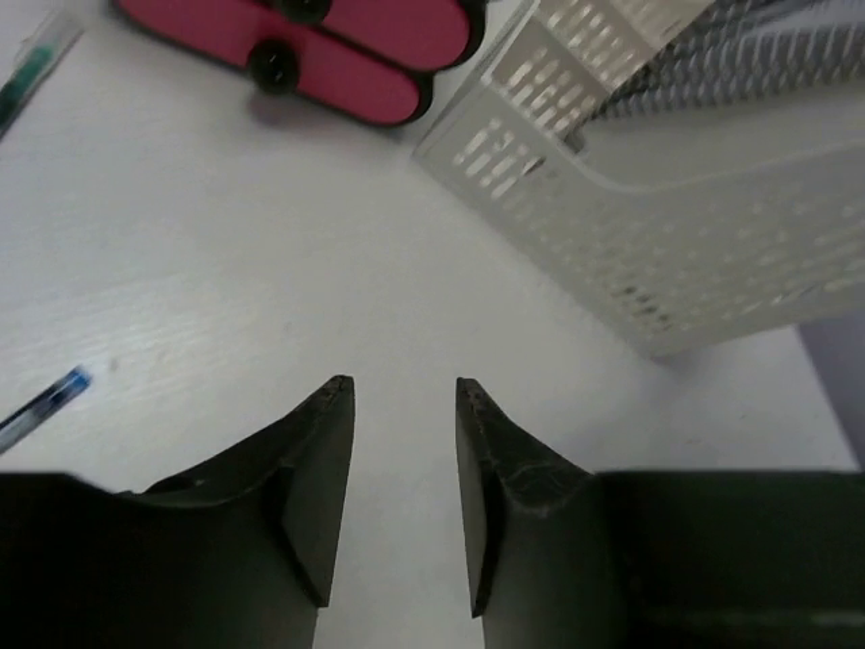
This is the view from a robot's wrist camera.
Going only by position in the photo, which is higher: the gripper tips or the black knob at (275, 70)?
the black knob at (275, 70)
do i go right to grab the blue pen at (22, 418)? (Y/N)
N
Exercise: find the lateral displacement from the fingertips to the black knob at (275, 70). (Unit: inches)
left by 3 inches
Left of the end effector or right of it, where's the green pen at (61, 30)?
left
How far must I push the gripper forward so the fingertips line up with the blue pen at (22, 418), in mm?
around 34 millimeters
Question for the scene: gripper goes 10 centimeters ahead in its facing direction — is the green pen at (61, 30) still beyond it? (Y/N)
Y
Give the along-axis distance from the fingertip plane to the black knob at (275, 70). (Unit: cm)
around 22 centimeters
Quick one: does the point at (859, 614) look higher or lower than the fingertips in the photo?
lower
